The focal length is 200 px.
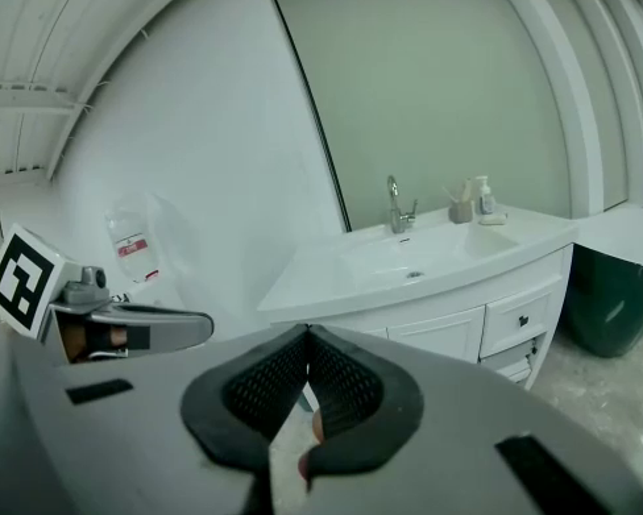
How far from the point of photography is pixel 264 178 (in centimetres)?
93.1

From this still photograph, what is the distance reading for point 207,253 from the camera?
3.814ft

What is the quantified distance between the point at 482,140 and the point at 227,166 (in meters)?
1.420

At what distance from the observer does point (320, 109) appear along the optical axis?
0.890 m

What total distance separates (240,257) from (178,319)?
1.040 metres

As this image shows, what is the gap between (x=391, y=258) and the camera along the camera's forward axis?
0.829 m

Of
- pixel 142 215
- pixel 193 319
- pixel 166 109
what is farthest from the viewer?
pixel 142 215

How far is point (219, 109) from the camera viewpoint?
83.0 centimetres

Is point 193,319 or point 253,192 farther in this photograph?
point 253,192

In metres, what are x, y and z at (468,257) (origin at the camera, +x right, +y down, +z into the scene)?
(0.590, 0.015, 0.705)

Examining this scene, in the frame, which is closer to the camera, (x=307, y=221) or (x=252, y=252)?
(x=307, y=221)

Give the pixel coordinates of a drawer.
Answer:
(525, 319)

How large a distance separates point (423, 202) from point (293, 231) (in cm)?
71.5

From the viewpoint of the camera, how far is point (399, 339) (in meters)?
0.563

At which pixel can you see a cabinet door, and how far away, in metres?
[436, 333], 0.536 metres

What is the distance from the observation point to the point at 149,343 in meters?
0.127

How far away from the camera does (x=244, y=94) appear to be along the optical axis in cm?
78.4

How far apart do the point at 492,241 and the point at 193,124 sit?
1.586 m

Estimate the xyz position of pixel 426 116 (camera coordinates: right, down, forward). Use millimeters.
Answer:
(560, -714, 812)
